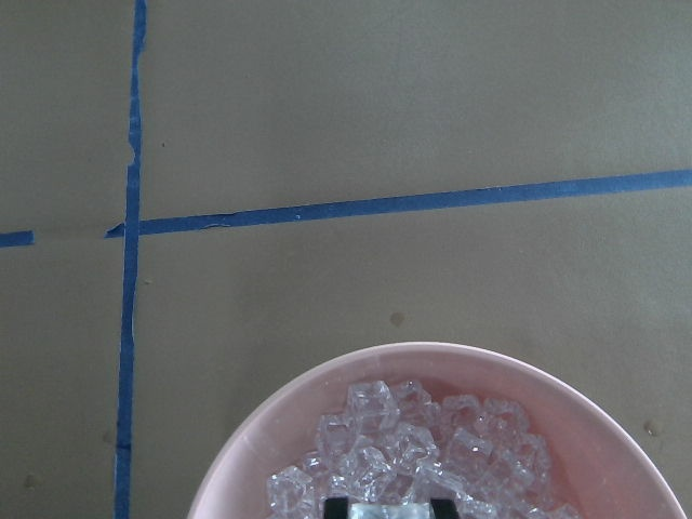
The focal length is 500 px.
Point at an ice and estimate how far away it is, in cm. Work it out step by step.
Pixel: (373, 410)
Endpoints: (351, 413), (394, 399)
Apparent size = √((394 - 351)² + (413 - 399)²) = 45 px
True size ≈ 2.3 cm
Depth = focal length × true size / apparent size = 500 × 2.3 / 45 = 25.6 cm
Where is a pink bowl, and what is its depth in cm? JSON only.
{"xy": [607, 476], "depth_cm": 21.2}
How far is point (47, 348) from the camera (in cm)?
32.9
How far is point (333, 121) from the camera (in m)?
0.336
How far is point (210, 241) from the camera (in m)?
0.330
